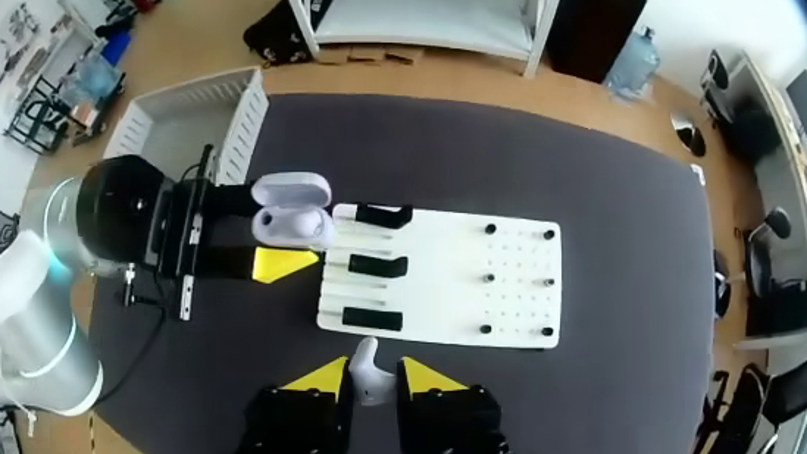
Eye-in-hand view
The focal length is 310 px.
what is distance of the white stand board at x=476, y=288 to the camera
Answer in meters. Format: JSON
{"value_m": 0.353}
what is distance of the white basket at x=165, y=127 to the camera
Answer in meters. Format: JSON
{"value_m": 0.485}
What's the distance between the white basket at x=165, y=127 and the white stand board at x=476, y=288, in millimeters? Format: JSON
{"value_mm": 646}
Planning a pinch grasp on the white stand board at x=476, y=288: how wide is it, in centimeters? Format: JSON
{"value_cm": 15.6}
